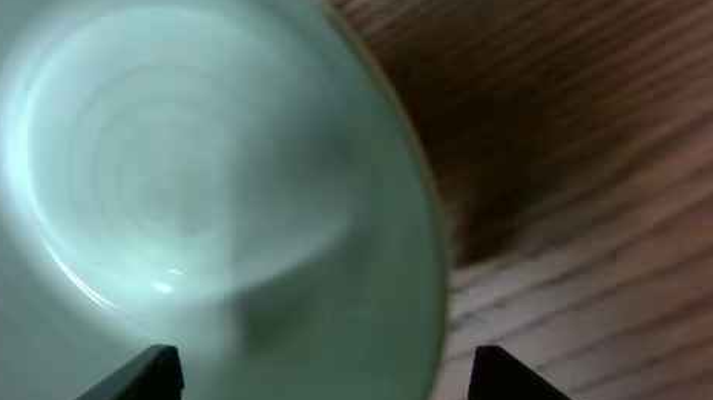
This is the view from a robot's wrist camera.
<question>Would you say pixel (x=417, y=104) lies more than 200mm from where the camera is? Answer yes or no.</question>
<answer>no</answer>
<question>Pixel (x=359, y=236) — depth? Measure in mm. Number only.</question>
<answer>114</answer>
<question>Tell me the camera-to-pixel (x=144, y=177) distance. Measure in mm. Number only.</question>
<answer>115</answer>
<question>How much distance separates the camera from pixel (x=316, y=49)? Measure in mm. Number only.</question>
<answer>101</answer>
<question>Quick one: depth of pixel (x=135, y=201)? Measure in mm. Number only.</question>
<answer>117</answer>
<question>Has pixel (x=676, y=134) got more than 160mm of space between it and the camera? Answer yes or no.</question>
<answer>no</answer>
